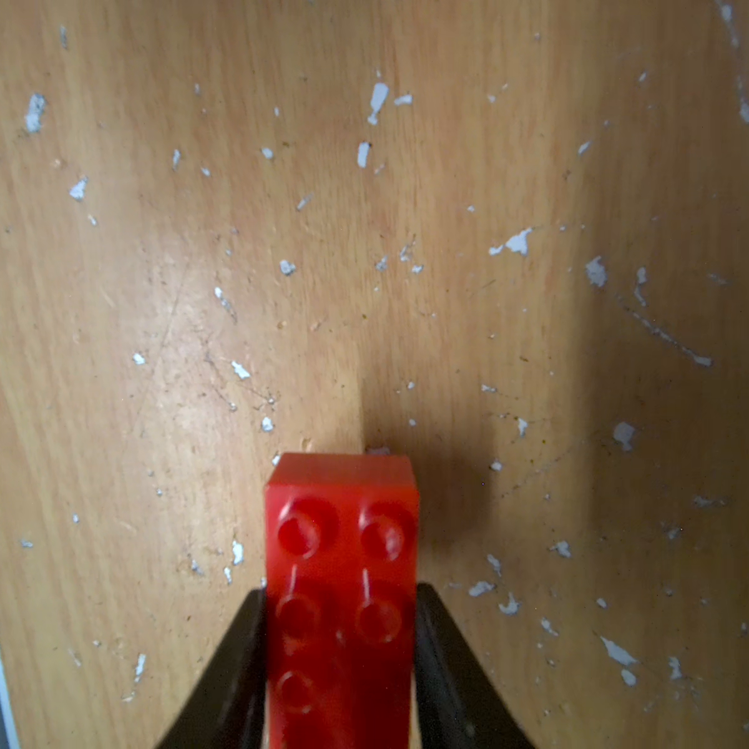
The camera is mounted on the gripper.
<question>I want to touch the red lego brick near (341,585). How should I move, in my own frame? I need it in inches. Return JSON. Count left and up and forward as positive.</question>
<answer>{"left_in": -0.1, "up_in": 0.7, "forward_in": -0.3}</answer>
